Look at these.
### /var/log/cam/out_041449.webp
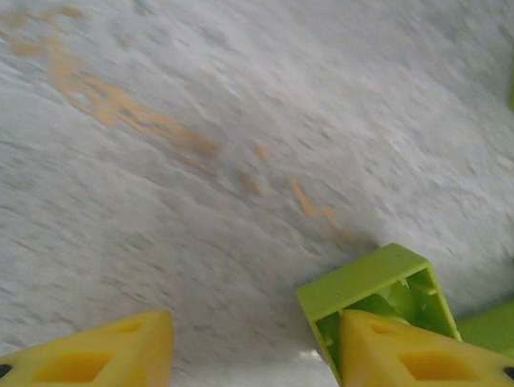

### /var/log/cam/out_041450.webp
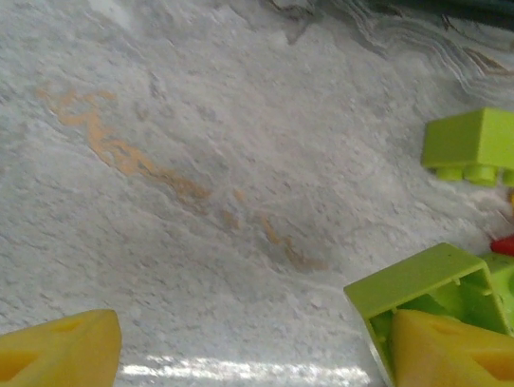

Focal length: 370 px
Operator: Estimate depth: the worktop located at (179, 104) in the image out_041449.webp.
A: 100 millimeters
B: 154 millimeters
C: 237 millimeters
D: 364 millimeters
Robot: A: 100 millimeters
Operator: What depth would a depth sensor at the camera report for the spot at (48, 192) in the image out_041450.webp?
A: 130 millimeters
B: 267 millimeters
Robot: A: 130 millimeters
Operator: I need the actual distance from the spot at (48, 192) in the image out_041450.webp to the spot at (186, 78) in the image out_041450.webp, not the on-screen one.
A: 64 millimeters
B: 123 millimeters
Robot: A: 64 millimeters
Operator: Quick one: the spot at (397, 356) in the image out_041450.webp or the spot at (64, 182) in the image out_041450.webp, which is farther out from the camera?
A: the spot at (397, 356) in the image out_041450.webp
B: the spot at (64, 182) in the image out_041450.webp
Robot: B: the spot at (64, 182) in the image out_041450.webp
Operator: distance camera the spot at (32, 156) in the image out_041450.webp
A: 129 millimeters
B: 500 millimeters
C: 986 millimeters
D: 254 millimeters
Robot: A: 129 millimeters
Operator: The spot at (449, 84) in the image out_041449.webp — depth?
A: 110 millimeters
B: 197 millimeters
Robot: A: 110 millimeters
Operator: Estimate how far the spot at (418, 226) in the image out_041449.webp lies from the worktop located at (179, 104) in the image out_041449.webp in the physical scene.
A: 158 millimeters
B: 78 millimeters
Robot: B: 78 millimeters
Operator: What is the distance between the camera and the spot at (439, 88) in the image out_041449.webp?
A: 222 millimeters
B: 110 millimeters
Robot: B: 110 millimeters
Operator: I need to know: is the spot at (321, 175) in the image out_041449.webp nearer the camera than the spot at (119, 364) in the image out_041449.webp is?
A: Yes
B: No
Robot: B: No
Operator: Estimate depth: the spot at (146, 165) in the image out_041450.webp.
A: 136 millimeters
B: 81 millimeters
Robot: A: 136 millimeters
